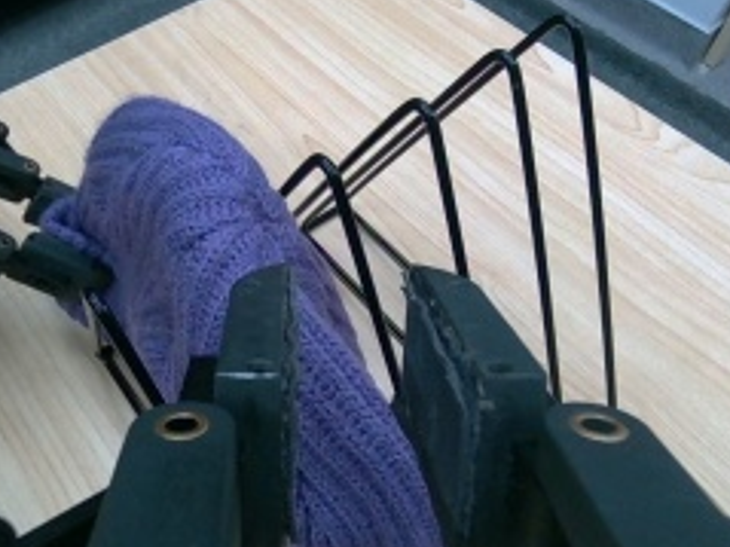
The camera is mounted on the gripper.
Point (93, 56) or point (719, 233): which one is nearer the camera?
point (719, 233)
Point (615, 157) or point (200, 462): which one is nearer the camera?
point (200, 462)
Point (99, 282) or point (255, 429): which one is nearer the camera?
point (255, 429)
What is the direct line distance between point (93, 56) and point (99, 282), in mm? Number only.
255
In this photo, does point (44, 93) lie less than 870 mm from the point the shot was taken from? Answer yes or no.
yes
